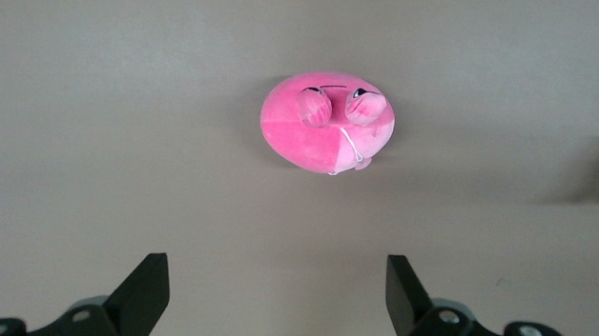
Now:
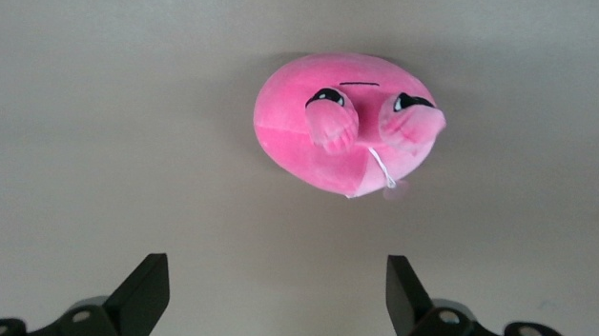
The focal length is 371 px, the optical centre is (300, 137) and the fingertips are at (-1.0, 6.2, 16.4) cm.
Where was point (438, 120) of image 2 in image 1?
[381, 100]
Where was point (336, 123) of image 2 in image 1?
[315, 102]
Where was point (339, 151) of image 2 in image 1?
[318, 122]
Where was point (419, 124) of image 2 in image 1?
[368, 103]
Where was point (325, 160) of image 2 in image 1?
[311, 140]
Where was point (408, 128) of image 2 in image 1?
[362, 106]
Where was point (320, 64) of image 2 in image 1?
[307, 75]
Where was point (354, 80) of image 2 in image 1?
[329, 84]
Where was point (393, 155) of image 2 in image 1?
[358, 134]
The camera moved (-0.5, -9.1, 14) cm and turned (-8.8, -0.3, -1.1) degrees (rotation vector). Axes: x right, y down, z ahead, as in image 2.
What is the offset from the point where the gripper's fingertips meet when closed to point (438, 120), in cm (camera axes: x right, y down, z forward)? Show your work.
Same point in image 1: (381, 100)
Lens distortion: small
Without the rotation = (381, 100) rotated by (8.8, 0.3, 1.1) degrees = (387, 43)
Shift in y = 43 - 120 = -77 px
Pixels from centre = 43 - 137 = -94 px
Depth = (focal length * move down - pixels from centre * move ahead) / shift = (371 * (-9.1) - (-94) * 14) / (-77) = (-3376.1 - (-1316)) / (-77) = -2060.1 / (-77) = 26.8 cm
Right of the camera = (x - centre x) * depth / focal length = (438 - 300) * 26.8 / 371 = 10.0 cm
Down from the camera = (y - centre y) * depth / focal length = (120 - 137) * 26.8 / 371 = -1.2 cm
From the fingertips = (right, down, depth) - fingertips = (10.0, -1.2, 26.8) - (-1.0, 6.2, 16.4) = (11.0, -7.4, 10.4) cm
Would the fingertips close on that exact spot? no
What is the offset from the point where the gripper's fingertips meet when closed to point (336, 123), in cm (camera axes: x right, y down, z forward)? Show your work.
Same point in image 1: (315, 102)
Lens distortion: small
Without the rotation = (315, 102) rotated by (8.8, 0.3, 1.1) degrees = (319, 44)
Shift in y = 44 - 123 = -79 px
Pixels from centre = 44 - 137 = -93 px
Depth = (focal length * move down - pixels from centre * move ahead) / shift = (371 * (-9.1) - (-93) * 14) / (-79) = (-3376.1 - (-1302)) / (-79) = -2074.1 / (-79) = 26.3 cm
Right of the camera = (x - centre x) * depth / focal length = (336 - 300) * 26.3 / 371 = 2.6 cm
Down from the camera = (y - centre y) * depth / focal length = (123 - 137) * 26.3 / 371 = -1.0 cm
From the fingertips = (right, down, depth) - fingertips = (2.6, -1.0, 26.3) - (-1.0, 6.2, 16.4) = (3.6, -7.2, 9.9) cm
Would the fingertips close on that exact spot? no
